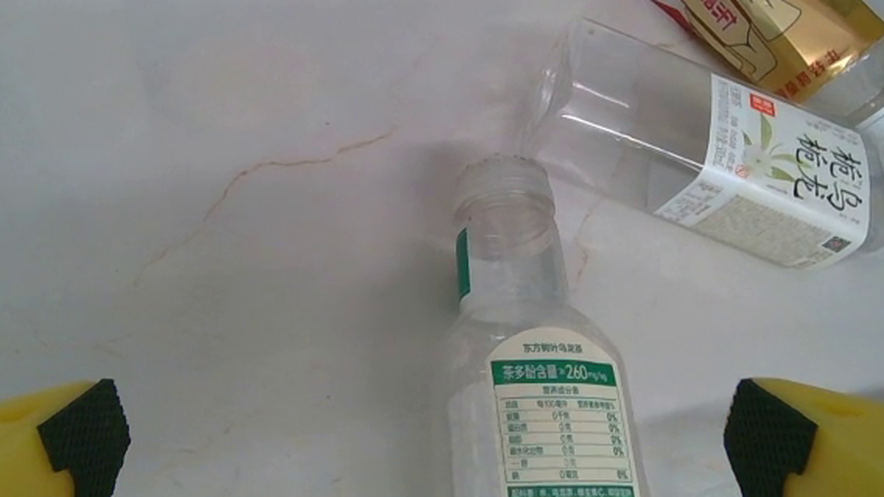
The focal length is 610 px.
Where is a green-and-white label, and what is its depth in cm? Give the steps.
Location: (568, 457)
Opposite edges: (501, 451), (629, 439)
Span in pixels = sqrt((629 - 501)^2 + (451 - 439)^2) = 129 px
Real span ≈ 3.8 cm
Distance = focal length * real span / span in pixels = 610 * 3.8 / 129 = 18.0 cm
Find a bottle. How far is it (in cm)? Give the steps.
Location: (679, 140)
Opposite edges: (700, 231), (756, 89)
Span in pixels = sqrt((756 - 700)^2 + (231 - 89)^2) = 153 px
Real span ≈ 7.1 cm
Distance = focal length * real span / span in pixels = 610 * 7.1 / 153 = 28.3 cm
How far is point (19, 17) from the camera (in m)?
0.279
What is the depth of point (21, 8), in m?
0.281
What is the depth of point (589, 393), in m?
0.182
